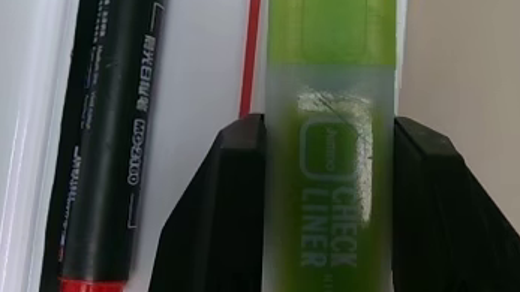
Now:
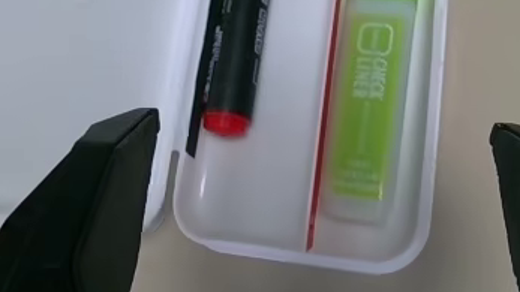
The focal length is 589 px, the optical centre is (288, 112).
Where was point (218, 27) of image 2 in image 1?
[76, 149]
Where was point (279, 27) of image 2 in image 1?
[166, 139]
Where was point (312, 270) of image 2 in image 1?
out of view
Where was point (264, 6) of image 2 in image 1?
[142, 114]
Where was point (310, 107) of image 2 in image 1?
hidden
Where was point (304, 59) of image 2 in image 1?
hidden
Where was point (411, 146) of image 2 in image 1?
out of view
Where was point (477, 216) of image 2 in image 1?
out of view
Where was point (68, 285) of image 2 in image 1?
on the gripper
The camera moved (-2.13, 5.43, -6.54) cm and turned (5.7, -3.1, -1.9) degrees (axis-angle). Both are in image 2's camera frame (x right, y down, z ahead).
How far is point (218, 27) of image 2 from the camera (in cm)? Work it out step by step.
Same point in image 1: (76, 149)
Lens distortion: small
Corrected for the turn = (76, 149) rotated by (-5.7, 3.1, 1.9) degrees = (107, 201)
Shift in y = 201 - 27 = 174 px
Pixels from centre = 201 - 112 = 89 px
Depth = (focal length * move down - pixels from centre * move ahead) / shift = (589 * 5.43 - 89 * (-6.54)) / 174 = (3198.27 - (-582.06)) / 174 = 3780.33 / 174 = 21.7 cm
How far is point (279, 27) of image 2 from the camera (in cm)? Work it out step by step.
Same point in image 1: (166, 139)
Lens distortion: small
Corrected for the turn = (166, 139) rotated by (-5.7, 3.1, 1.9) degrees = (196, 194)
Shift in y = 194 - 27 = 167 px
Pixels from centre = 194 - 112 = 82 px
Depth = (focal length * move down - pixels from centre * move ahead) / shift = (589 * 5.43 - 82 * (-6.54)) / 167 = (3198.27 - (-536.28)) / 167 = 3734.55 / 167 = 22.4 cm
